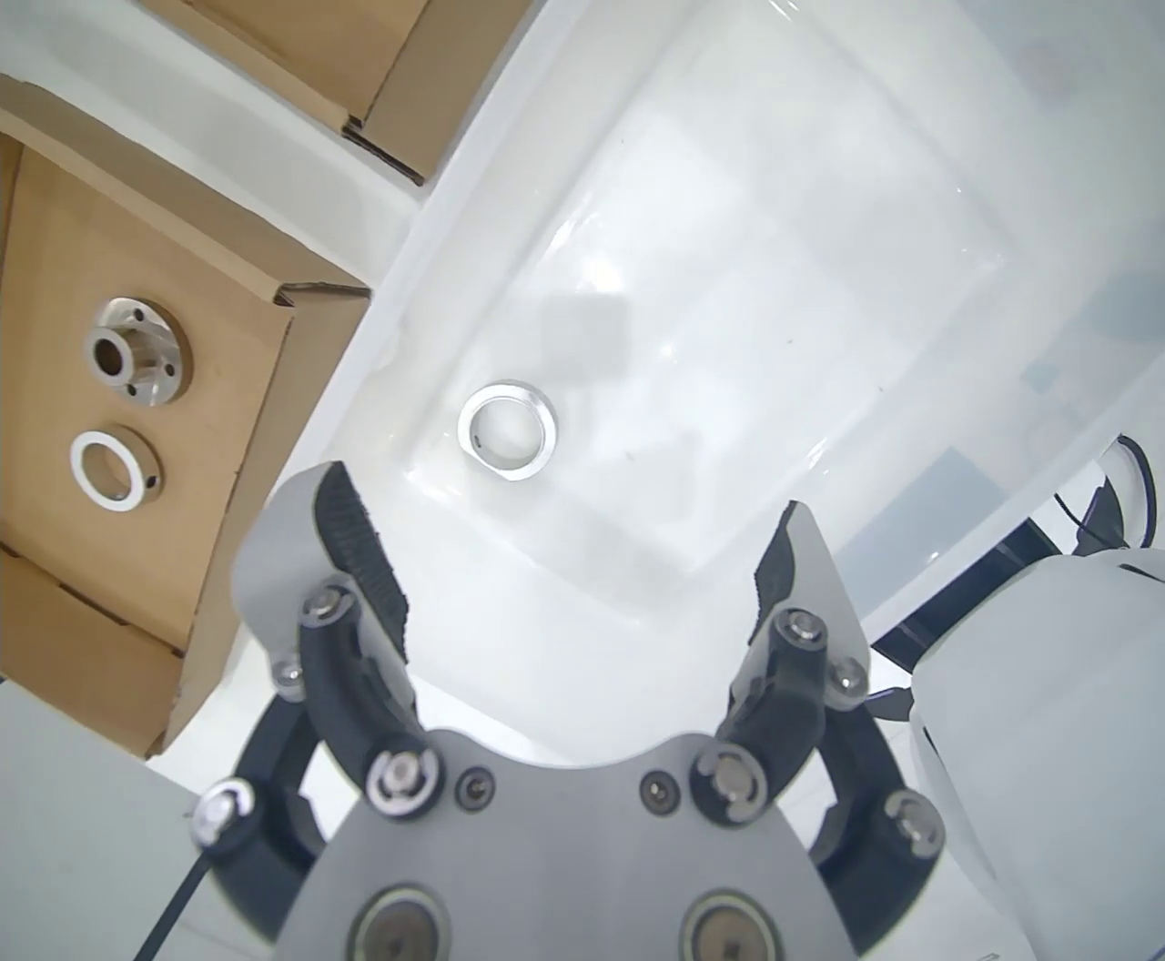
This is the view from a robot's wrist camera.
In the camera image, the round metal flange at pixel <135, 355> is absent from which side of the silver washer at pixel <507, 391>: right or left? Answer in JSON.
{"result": "right"}
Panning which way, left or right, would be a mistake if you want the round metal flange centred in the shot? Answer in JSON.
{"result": "right"}
